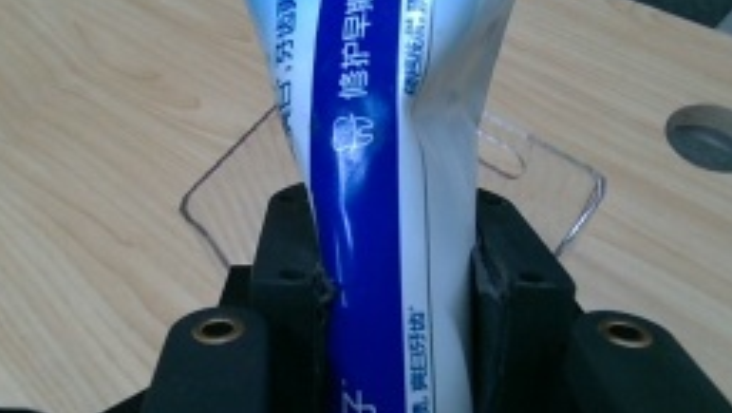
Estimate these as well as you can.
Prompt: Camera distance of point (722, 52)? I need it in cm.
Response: Somewhere near 38.1 centimeters.

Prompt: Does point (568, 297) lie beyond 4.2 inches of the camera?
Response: no

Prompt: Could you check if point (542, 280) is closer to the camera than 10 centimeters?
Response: yes

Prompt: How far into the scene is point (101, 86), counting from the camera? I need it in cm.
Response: Estimated at 39.8 centimeters.

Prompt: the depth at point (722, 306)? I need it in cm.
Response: It's roughly 28.8 centimeters from the lens.

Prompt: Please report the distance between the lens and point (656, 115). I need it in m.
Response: It's 0.355 meters away.

